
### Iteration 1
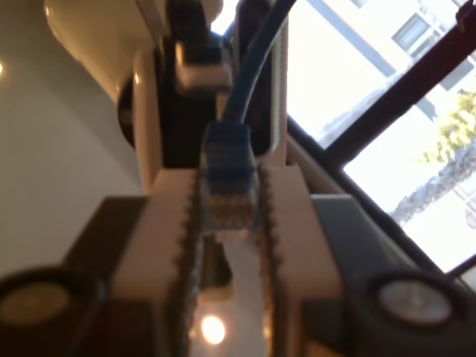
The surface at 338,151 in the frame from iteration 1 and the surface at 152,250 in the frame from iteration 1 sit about 2.34 m from each other.
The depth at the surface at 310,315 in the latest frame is 0.07 m.

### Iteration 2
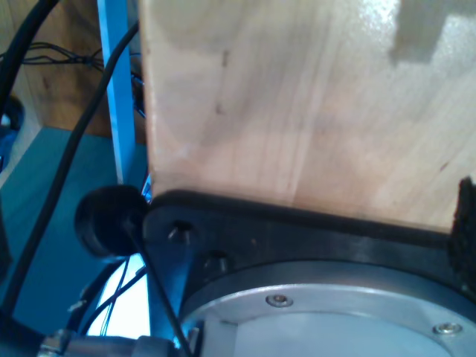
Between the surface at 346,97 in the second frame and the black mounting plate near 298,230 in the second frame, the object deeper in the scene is the black mounting plate near 298,230 in the second frame.
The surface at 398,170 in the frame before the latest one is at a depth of 2.44 m.
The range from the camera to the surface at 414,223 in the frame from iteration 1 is 2.58 m.
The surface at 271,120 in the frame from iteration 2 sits 0.11 m from the camera.
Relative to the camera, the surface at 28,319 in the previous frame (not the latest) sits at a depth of 0.06 m.
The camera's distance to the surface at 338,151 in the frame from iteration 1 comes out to 2.35 m.
